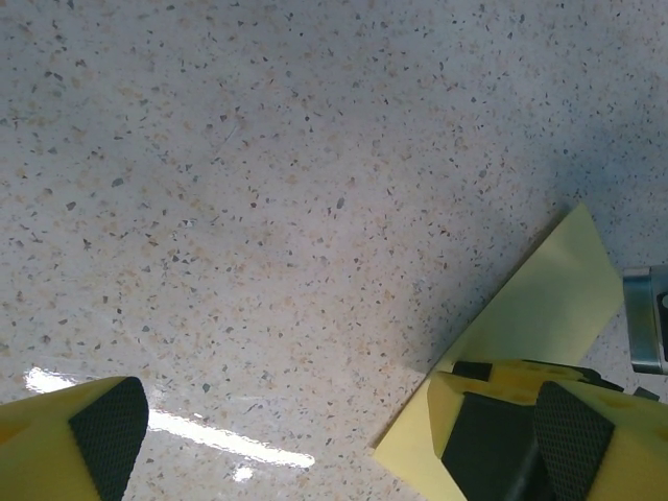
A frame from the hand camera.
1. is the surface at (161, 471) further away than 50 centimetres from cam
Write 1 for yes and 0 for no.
0
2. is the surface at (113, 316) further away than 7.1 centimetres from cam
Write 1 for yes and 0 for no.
1
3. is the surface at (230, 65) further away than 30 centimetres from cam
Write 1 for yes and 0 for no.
0
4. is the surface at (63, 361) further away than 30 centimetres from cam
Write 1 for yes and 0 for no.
0
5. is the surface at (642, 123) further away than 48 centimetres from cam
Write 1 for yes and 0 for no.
0
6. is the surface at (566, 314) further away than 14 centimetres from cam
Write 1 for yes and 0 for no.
1
